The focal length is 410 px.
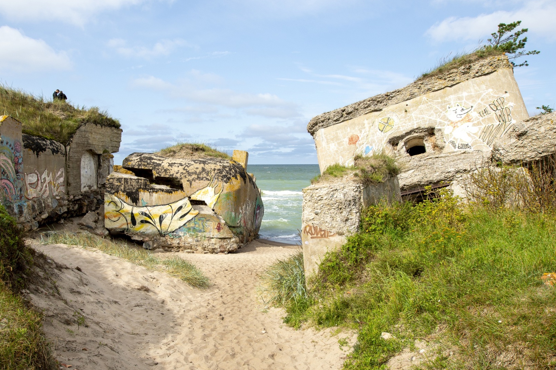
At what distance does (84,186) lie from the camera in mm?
12578

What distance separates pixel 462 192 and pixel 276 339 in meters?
5.03

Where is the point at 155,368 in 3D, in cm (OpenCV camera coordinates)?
(-141, 212, 448)

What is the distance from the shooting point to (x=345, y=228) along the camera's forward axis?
6.35m

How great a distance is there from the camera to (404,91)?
10.6 meters

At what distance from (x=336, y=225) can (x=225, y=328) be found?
89.3 inches

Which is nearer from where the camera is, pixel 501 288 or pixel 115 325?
pixel 501 288

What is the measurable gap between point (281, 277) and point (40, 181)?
6.90m

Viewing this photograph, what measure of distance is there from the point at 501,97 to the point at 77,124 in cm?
1097

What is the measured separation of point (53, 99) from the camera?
12227 millimetres

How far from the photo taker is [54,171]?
35.2 ft

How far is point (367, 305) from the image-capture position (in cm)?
514

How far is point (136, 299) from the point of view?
20.8 ft

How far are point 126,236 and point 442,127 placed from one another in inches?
334

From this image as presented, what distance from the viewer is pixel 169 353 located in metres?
4.93

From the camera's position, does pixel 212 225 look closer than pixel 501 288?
No

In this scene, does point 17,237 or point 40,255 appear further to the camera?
point 40,255

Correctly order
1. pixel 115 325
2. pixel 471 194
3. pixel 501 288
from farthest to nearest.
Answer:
pixel 471 194
pixel 115 325
pixel 501 288

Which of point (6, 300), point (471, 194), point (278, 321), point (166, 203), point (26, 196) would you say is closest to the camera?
point (6, 300)

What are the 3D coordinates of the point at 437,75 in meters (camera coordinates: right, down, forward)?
(3.68, -2.53, 10.39)

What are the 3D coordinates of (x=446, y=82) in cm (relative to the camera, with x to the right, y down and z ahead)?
(383, -234, 1024)

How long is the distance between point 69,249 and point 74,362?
4101 mm

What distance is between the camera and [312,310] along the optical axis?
580 centimetres
